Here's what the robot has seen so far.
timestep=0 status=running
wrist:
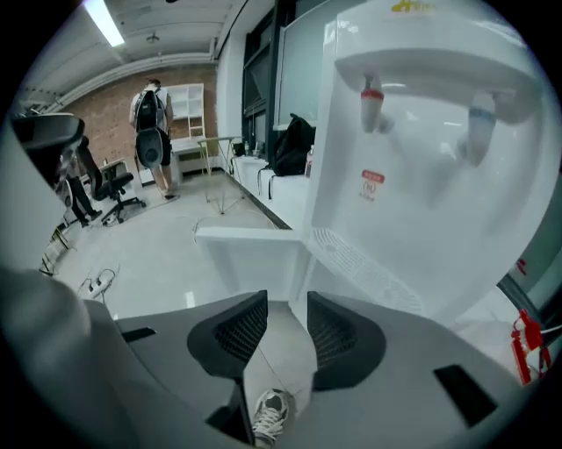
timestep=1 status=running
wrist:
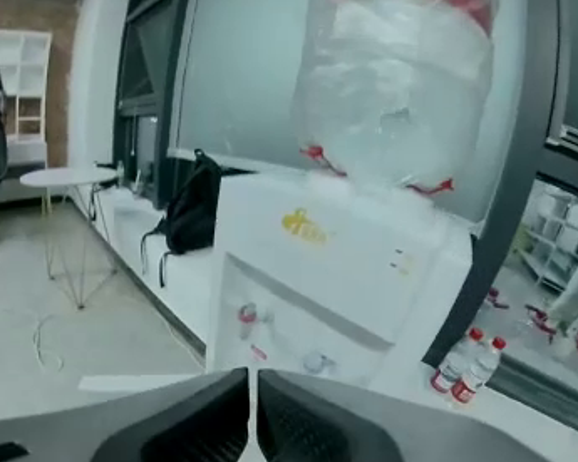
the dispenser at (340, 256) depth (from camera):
10.2 inches
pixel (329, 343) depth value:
12.2 inches
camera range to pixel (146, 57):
66.6 inches
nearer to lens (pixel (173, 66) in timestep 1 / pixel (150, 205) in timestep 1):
pixel (173, 66) in timestep 1
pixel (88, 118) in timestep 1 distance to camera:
70.7 inches
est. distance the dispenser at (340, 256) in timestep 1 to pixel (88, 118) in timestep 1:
104.5 inches
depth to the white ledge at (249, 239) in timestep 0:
12.7 inches
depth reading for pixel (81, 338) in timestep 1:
36.0 inches
